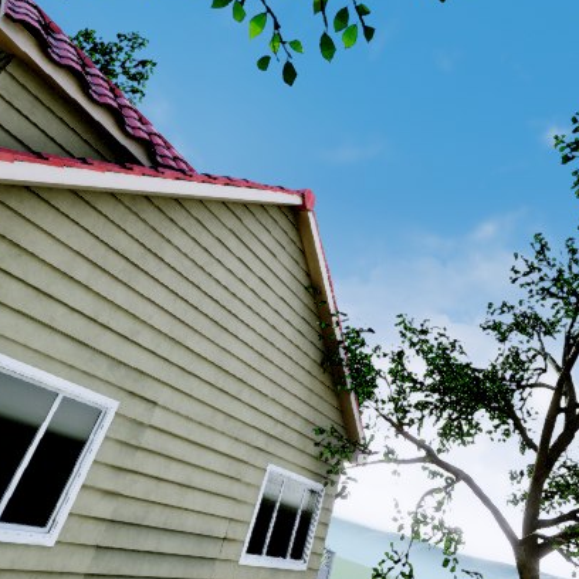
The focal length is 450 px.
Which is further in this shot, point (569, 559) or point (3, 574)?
point (569, 559)

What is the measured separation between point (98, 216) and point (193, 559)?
4428mm

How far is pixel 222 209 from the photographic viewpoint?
6.35 metres

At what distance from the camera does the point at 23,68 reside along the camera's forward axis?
15.5ft

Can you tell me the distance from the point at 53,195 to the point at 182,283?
1791 millimetres

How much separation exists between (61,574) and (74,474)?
91 cm

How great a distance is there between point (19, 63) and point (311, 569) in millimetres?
8676

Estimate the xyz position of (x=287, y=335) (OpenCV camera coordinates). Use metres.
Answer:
(-0.01, 0.76, 7.59)

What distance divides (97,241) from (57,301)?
73cm

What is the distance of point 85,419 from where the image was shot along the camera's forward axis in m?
4.85

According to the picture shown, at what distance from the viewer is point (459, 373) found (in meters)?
12.1

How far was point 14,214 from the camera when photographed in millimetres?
4233

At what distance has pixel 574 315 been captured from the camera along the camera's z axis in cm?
1075

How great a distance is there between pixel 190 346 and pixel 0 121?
3116 mm

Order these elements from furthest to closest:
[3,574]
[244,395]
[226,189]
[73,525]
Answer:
[244,395], [226,189], [73,525], [3,574]

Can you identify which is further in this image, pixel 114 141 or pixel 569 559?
pixel 569 559

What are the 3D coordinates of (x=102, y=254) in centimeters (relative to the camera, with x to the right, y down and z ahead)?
(-195, -37, 491)

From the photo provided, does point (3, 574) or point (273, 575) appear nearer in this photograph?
point (3, 574)

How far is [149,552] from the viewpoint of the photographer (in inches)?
214

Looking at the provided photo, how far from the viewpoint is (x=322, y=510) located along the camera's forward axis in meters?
8.55

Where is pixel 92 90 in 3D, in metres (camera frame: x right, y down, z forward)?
(-2.22, -2.27, 5.29)

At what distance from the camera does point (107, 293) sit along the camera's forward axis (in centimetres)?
495

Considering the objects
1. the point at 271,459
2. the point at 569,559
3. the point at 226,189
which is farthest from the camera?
the point at 569,559
